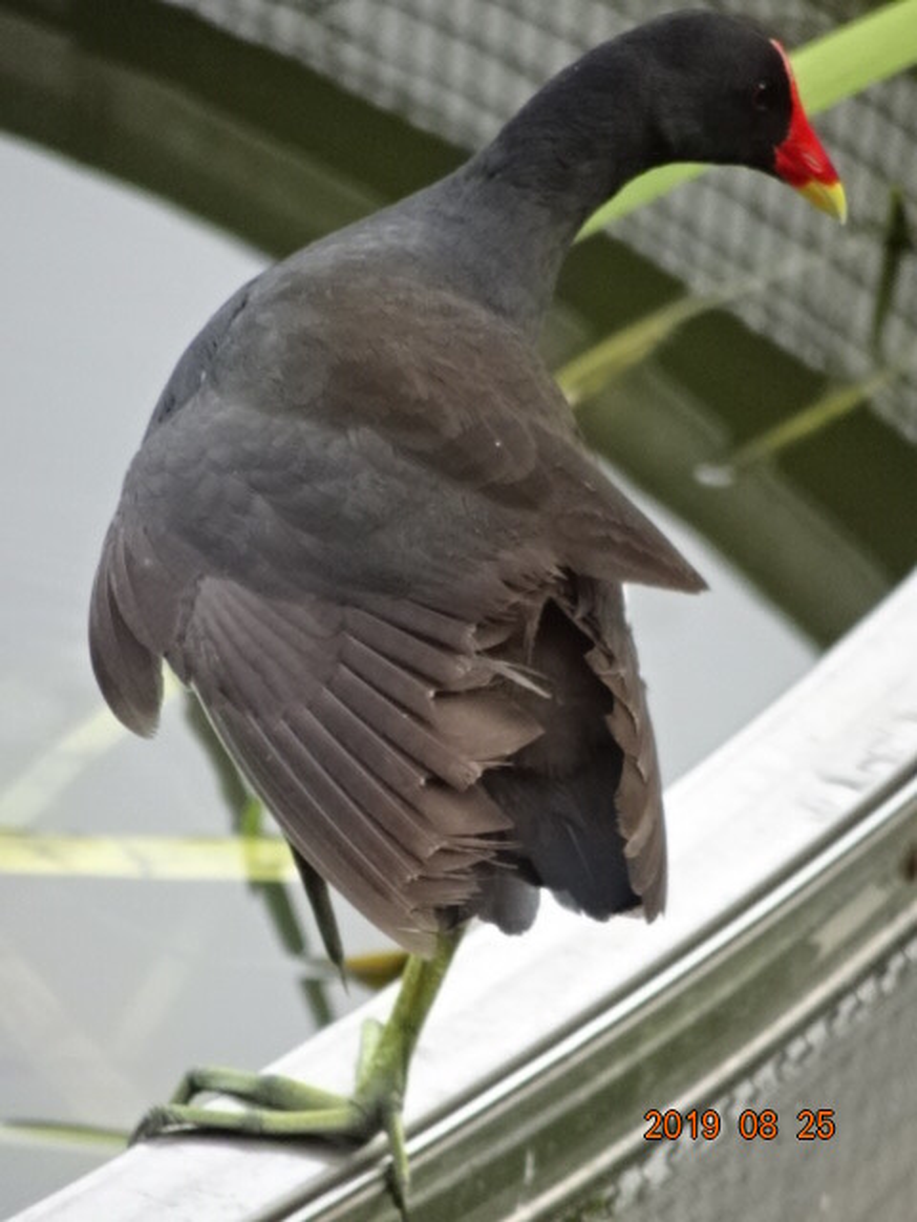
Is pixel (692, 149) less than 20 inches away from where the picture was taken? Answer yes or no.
No.
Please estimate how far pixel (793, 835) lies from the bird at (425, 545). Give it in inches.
4.2
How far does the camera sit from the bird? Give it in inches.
32.2
